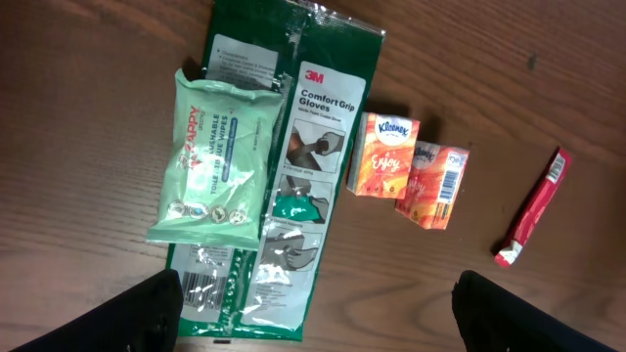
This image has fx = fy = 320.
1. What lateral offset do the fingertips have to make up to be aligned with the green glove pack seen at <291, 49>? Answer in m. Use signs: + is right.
-0.019
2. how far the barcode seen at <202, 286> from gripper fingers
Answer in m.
0.212
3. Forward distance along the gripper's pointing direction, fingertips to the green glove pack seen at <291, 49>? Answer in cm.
20.2
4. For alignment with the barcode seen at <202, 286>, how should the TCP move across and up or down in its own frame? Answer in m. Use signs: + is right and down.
[-0.097, 0.134]
